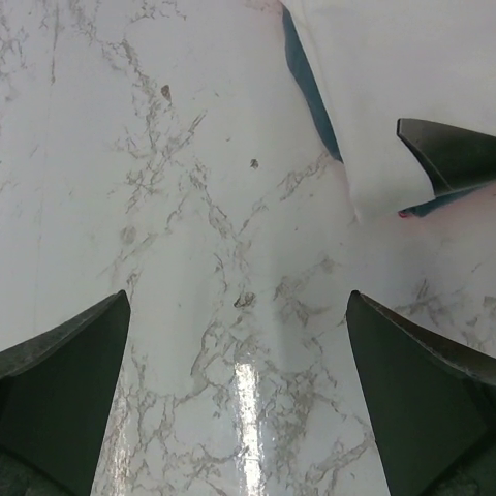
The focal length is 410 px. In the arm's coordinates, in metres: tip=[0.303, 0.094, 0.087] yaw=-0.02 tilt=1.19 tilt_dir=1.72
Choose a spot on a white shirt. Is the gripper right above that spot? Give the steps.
White shirt: at (409, 72)
Spot straight below the gripper: (291, 325)
Error right in the image: about 0.069 m
Error up in the image: about 0.071 m
Image right, in the arm's axes = (cos(yaw), sin(yaw)) = (cos(-0.02), sin(-0.02)) = (1.000, -0.020)
Image up, in the arm's axes = (-sin(yaw), cos(yaw)) = (0.020, 1.000)
Move = error right * image right + error up * image up = 0.069 * (1.000, -0.020) + 0.071 * (0.020, 1.000) = (0.070, 0.070) m
New position = tip + move = (0.303, 0.094) + (0.070, 0.070) = (0.373, 0.164) m
Length of the move = sqrt(0.070^2 + 0.070^2) = 0.099 m
Lined up (within 0.02 m)? 0.099 >= 0.02, so no
